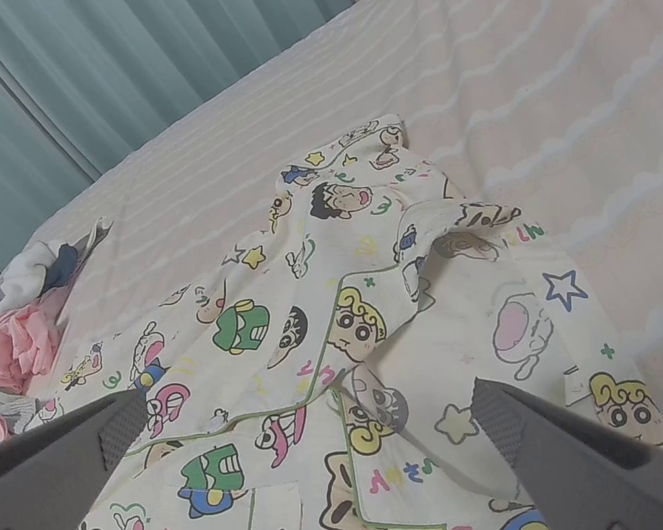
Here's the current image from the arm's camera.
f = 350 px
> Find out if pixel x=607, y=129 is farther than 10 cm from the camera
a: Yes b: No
a
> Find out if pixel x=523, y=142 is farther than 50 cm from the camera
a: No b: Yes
a
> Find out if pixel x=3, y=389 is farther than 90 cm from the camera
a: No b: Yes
a
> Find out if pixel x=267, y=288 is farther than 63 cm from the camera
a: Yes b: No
b
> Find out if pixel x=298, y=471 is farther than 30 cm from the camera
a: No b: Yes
a
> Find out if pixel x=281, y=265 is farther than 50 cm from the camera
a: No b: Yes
a
